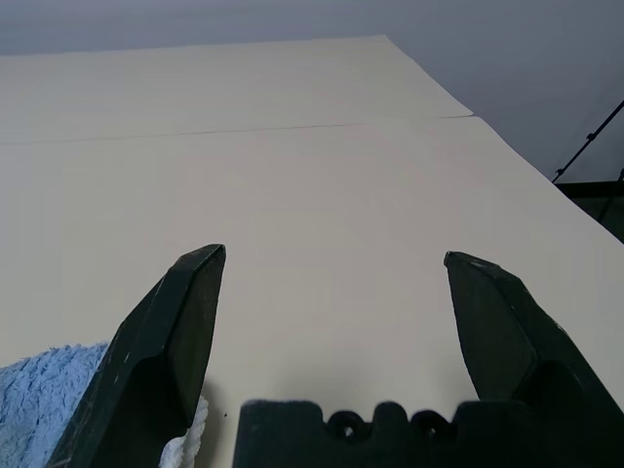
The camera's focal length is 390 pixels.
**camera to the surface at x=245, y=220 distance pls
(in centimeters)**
30.5 cm

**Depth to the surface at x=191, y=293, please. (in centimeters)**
9.2 cm

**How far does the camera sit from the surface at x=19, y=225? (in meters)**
0.325 m

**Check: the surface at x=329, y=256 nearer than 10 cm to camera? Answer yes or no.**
no

